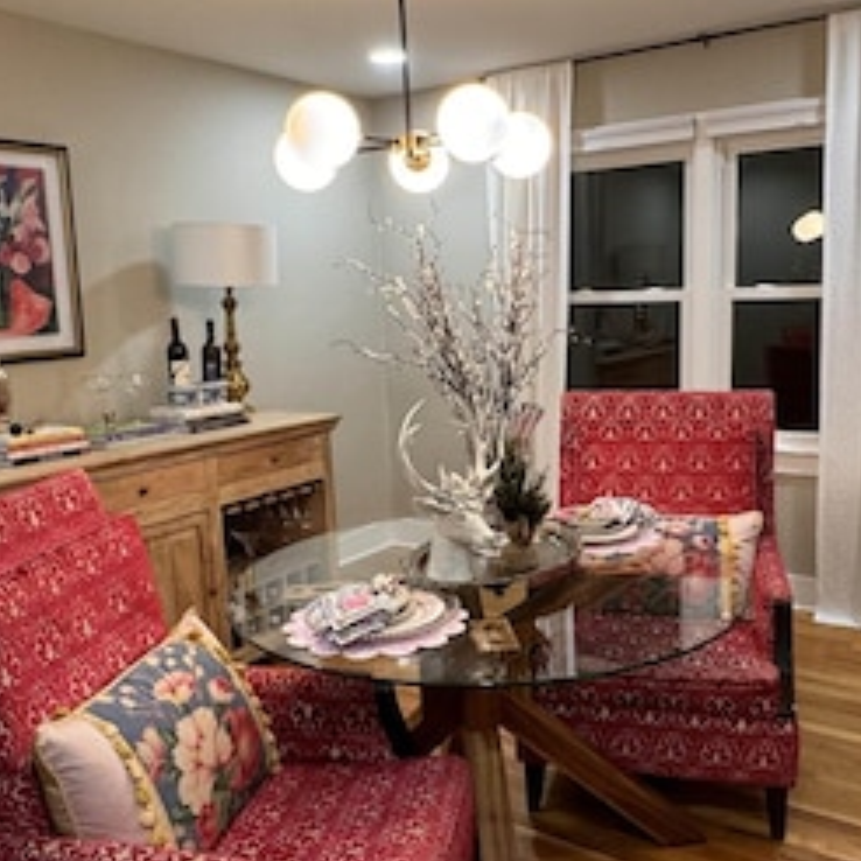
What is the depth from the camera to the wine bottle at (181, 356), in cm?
355.7
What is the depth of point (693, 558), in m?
2.21
